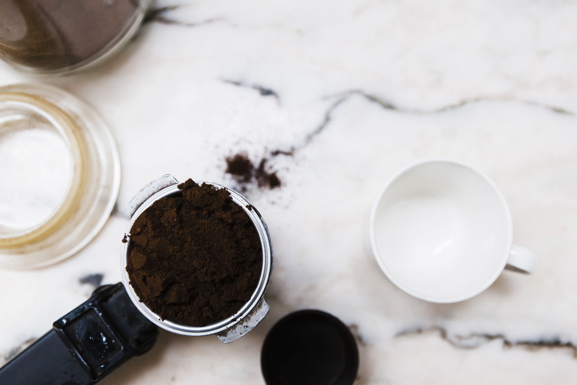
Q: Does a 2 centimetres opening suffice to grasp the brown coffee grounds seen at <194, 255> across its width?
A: nope
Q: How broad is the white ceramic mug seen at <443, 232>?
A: 6.3 centimetres
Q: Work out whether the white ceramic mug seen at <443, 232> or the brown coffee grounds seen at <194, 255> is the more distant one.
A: the white ceramic mug
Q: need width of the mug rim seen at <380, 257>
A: 6.1 centimetres
